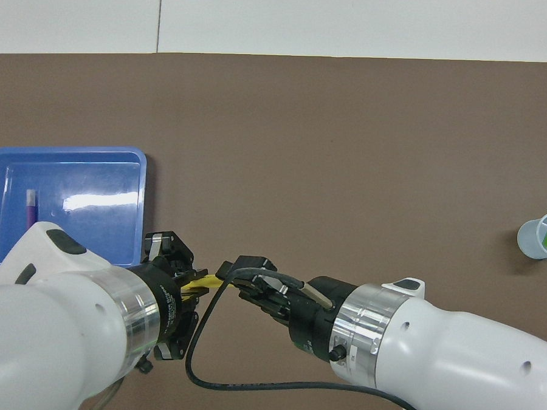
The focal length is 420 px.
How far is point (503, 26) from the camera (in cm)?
94.7
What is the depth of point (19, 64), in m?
0.931
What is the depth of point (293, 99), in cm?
92.5
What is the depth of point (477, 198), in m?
0.893
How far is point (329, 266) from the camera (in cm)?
86.3
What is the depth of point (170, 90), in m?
0.923
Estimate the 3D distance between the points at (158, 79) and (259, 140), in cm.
26.8
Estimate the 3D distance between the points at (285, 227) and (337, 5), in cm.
52.3
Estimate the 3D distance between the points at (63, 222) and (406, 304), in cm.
81.5
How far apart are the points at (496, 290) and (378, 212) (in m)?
0.290
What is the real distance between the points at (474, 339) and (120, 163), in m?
0.832
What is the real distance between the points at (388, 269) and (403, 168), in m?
0.219
